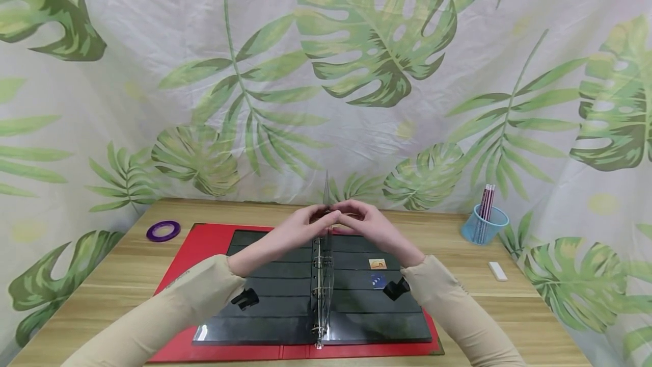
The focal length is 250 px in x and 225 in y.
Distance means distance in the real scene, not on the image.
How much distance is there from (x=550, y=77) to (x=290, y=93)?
1.885 feet

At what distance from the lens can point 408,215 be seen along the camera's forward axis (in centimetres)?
83.6

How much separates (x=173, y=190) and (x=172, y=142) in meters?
0.185

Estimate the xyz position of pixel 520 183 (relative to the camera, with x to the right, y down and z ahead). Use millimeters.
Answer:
(505, -2, 684)

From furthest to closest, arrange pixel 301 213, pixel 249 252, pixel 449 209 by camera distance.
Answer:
pixel 449 209
pixel 301 213
pixel 249 252

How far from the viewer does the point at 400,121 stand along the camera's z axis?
0.587 meters

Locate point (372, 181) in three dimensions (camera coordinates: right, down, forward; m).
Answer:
(0.100, -0.006, 0.709)

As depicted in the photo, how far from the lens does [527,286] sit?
0.606m

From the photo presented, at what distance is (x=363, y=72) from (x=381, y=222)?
356 mm

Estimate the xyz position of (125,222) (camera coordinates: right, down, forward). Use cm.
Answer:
(-55.8, 11.2, 65.0)

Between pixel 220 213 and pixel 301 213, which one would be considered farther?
pixel 220 213

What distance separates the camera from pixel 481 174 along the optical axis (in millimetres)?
710

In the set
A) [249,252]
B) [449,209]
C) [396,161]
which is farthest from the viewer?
[449,209]

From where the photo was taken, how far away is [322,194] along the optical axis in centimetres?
73.3

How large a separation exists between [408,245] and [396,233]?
2.7 cm

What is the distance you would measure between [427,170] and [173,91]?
0.635 metres

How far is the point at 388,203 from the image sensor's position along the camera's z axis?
2.488 feet

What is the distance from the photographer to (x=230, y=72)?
505 millimetres

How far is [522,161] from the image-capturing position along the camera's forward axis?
0.651m

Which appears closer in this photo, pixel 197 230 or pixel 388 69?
pixel 388 69

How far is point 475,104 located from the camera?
62.1 cm

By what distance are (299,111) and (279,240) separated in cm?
36.2

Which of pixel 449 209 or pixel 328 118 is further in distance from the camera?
pixel 449 209
